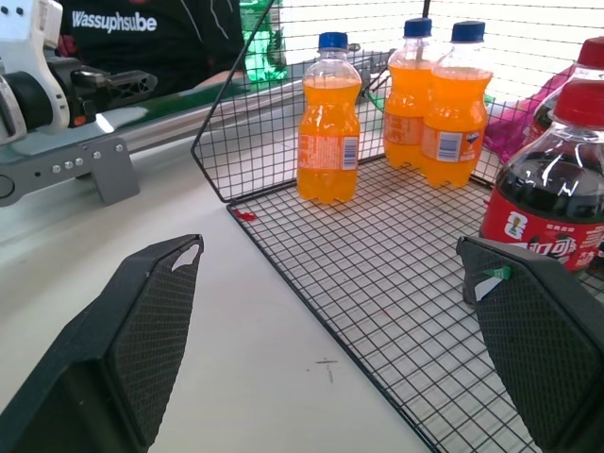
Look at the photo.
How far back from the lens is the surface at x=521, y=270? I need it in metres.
Its depth is about 0.073 m.
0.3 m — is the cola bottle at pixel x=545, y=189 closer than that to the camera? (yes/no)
yes
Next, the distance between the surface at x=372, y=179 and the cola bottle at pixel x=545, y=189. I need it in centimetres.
About 24.8 cm apart.
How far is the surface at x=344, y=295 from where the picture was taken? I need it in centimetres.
28.5 cm or so.
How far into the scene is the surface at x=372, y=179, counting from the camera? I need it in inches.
Roughly 17.0 in.
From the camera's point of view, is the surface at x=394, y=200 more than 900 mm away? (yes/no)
no
